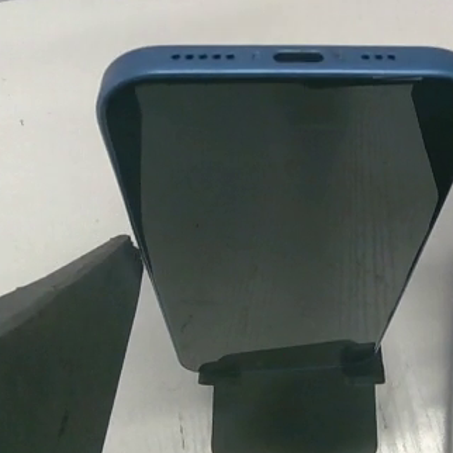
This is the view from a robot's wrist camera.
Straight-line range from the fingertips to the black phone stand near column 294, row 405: 12 cm.
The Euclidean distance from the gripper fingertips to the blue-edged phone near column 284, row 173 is 4 cm.
